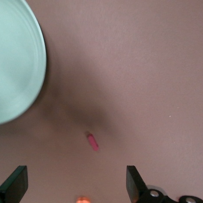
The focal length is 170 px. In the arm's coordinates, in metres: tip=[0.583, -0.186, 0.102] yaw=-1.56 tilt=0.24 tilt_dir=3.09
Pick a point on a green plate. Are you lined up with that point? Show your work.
Green plate: pixel (30, 93)
Spot straight below the gripper: (82, 123)
Error right in the picture ≈ -0.069 m
Error up in the picture ≈ 0.056 m
Picture right, in the arm's axes = (cos(yaw), sin(yaw)) = (cos(-1.56), sin(-1.56)) = (0.011, -1.000)
Picture up, in the arm's axes = (-sin(yaw), cos(yaw)) = (1.000, 0.011)
Move = error right × picture right + error up × picture up = -0.069 × (0.011, -1.000) + 0.056 × (1.000, 0.011) = (0.055, 0.070) m
Target = tip + move = (0.583, -0.186) + (0.055, 0.070) = (0.638, -0.116) m
Length of the move = √(0.055² + 0.070²) = 0.089 m
Lined up (within 0.02 m)? 0.089 ≥ 0.02, so no
